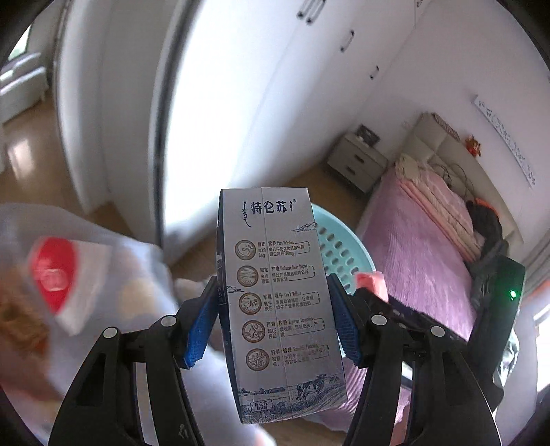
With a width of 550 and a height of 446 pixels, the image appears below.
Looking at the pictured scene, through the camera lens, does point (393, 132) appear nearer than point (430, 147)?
No

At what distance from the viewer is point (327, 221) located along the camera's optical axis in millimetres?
365

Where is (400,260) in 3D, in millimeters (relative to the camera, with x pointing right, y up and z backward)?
(521, -137, -765)

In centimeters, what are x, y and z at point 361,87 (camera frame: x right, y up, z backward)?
(66.2, 106.9, -126.0)

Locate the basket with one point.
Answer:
(340,247)

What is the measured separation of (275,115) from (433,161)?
1.62 m

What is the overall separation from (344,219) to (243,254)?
1.62 metres

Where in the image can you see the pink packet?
(373,282)

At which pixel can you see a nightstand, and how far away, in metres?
(357, 161), 1.773 metres

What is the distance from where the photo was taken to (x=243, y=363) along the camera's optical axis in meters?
0.09

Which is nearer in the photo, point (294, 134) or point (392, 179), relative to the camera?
point (294, 134)

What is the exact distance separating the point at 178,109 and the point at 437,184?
1715mm

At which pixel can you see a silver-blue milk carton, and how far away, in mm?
(275,301), 100 mm

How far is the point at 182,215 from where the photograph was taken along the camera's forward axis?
2.232 ft

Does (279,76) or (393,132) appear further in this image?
(393,132)

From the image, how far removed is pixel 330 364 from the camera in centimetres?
9.1

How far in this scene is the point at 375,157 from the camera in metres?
1.72

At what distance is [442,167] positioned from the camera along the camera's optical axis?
141.8 centimetres

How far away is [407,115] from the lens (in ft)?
5.00

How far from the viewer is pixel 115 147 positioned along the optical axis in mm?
545

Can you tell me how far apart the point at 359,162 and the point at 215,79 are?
1.69m
